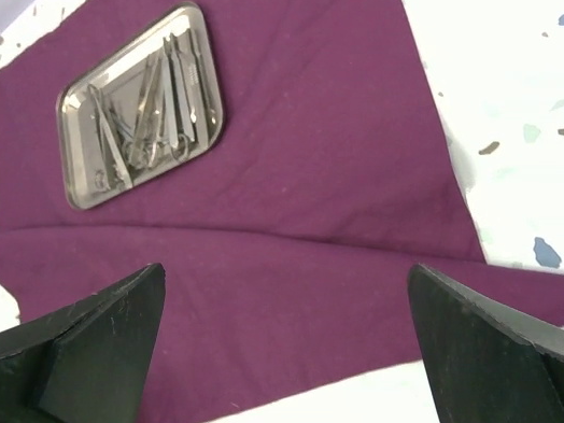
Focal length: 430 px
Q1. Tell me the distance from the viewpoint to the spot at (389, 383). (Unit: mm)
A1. 304 mm

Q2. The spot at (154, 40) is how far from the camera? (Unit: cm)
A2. 47 cm

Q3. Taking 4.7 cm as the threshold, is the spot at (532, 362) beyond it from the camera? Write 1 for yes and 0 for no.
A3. 1

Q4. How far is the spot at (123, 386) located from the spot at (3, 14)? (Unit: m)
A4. 0.73 m

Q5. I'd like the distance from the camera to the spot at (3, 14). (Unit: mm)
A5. 642 mm

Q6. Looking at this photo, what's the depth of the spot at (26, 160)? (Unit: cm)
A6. 58 cm

